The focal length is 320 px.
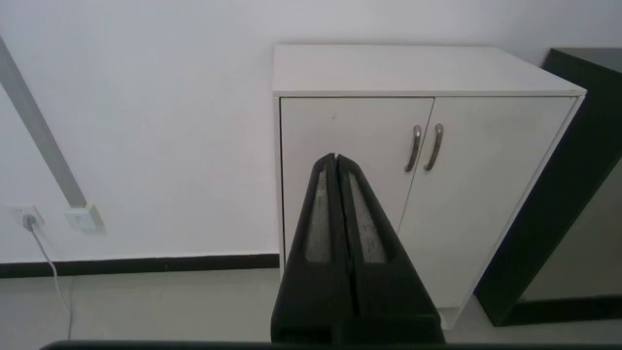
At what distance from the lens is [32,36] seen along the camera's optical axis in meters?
0.673

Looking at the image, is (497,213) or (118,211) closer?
(497,213)

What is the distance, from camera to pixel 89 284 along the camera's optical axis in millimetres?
1101

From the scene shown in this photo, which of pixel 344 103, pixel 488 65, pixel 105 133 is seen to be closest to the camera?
pixel 344 103

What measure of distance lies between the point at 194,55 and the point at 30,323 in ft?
3.300

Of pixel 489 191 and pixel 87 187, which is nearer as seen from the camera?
pixel 489 191

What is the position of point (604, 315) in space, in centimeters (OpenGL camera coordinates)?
(105.9, -48.5, -114.6)

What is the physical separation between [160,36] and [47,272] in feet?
3.152

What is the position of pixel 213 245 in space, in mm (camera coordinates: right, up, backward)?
(-329, -223, -1089)

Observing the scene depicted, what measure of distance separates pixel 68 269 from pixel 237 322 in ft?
2.043

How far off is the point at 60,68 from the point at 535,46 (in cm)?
111.5

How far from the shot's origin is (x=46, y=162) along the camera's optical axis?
823 millimetres

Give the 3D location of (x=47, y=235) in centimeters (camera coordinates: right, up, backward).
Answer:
(-83.4, -17.7, -101.0)

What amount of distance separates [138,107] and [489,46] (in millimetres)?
863

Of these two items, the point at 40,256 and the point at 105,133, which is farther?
the point at 40,256

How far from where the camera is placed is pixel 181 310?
1.050 metres

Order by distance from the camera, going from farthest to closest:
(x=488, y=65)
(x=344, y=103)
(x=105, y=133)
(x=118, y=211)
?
(x=118, y=211) > (x=105, y=133) > (x=488, y=65) > (x=344, y=103)

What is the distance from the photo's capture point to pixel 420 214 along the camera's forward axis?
678 mm

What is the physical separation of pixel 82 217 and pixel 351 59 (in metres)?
0.891

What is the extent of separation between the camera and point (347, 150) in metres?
0.552

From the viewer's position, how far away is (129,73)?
2.398 feet

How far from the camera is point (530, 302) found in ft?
3.418

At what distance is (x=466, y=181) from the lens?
0.634 m
